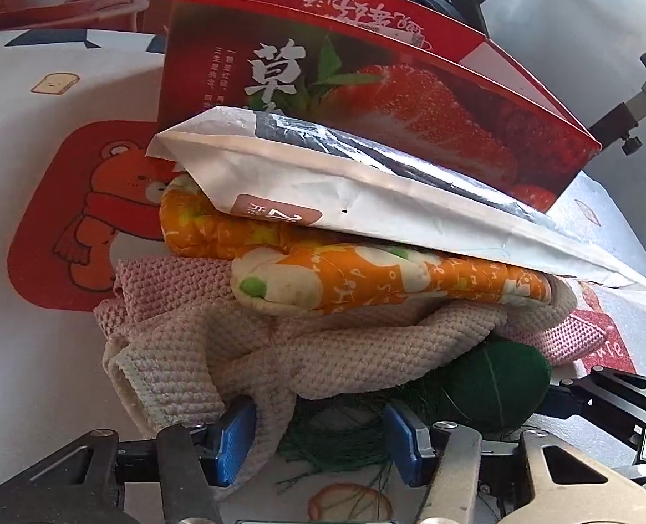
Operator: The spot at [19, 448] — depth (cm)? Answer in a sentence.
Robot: The spot at [19, 448] appears at a camera distance of 13.1 cm.
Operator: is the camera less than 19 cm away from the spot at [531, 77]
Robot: No.
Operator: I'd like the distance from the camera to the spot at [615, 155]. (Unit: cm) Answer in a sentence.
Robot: The spot at [615, 155] sits 94.9 cm from the camera.
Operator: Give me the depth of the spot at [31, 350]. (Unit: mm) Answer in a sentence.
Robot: The depth of the spot at [31, 350] is 163 mm.
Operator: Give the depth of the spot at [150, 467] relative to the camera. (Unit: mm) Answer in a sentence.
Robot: The distance between the lens and the spot at [150, 467] is 89 mm.
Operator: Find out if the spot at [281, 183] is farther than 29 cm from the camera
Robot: No.
